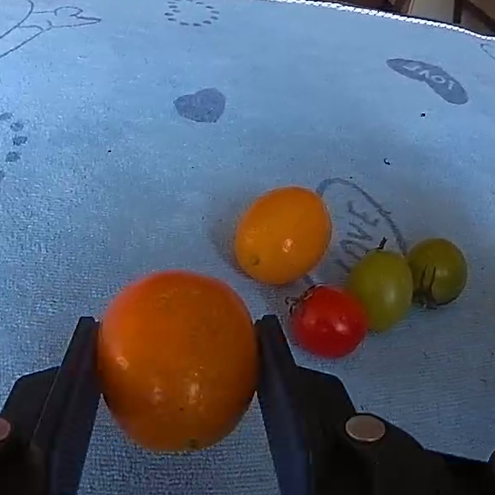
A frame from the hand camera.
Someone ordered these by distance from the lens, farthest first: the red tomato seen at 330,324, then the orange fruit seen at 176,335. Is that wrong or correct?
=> correct
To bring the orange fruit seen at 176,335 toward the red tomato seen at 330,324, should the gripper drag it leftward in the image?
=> no
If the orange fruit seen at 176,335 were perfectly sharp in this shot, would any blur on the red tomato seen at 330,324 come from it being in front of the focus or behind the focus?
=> behind the focus
